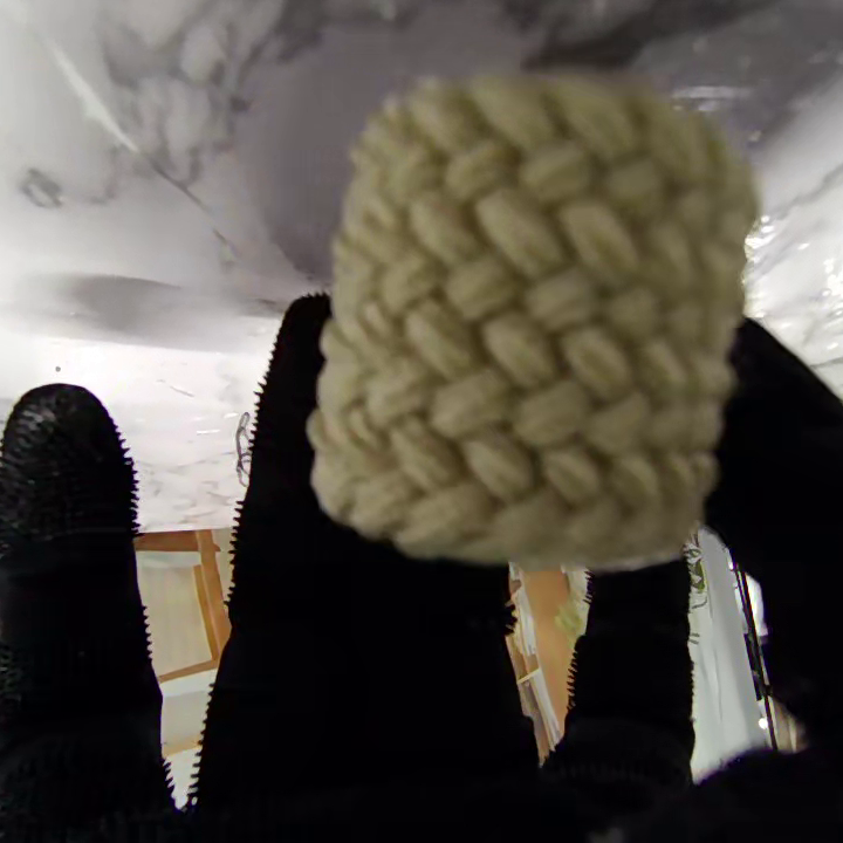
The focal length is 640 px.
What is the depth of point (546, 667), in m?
1.022
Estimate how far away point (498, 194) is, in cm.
6.3
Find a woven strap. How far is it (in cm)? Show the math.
Location: (527, 382)
Edges: (497, 562), (567, 78)
Size in pixels = √((567 − 497)² + (562 − 78)²) = 489 px
Physical size ≈ 4.9 cm
Distance = focal length × physical size ÷ size in pixels = 640 × 4.9 ÷ 489 = 6.4 cm
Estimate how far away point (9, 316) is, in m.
0.112
